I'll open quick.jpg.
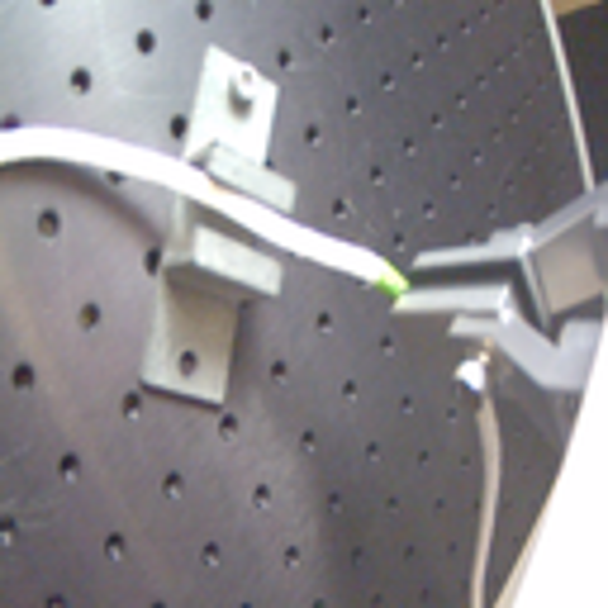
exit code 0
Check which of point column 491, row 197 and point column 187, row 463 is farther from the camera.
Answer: point column 491, row 197
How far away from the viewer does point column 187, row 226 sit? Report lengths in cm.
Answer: 14.7cm
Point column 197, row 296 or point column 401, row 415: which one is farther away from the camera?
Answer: point column 401, row 415
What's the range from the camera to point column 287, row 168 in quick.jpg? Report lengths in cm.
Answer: 18.2cm
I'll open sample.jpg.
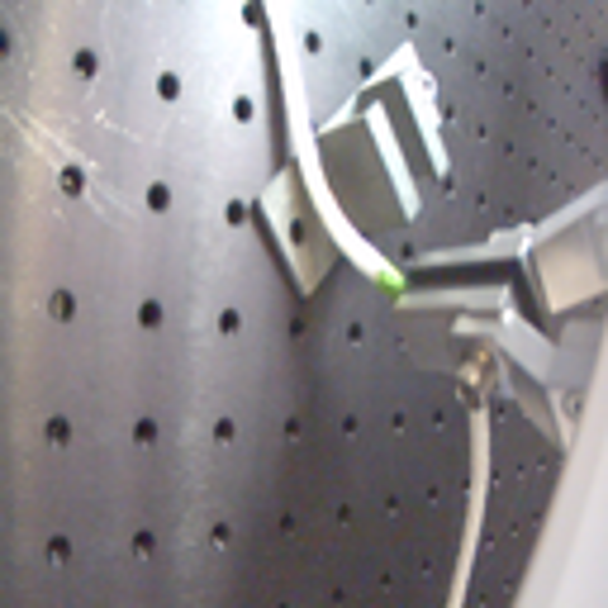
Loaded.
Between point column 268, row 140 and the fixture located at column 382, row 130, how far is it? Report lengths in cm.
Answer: 3.5cm
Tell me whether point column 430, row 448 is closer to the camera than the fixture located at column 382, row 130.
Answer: no
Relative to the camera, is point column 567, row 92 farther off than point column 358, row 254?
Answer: yes
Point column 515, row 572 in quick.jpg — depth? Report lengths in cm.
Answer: 28.3cm
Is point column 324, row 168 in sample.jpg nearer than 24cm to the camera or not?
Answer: yes
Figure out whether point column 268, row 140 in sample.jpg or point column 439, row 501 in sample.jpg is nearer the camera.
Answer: point column 268, row 140 in sample.jpg
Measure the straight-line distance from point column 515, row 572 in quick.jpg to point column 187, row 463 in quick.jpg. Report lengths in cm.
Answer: 23.0cm
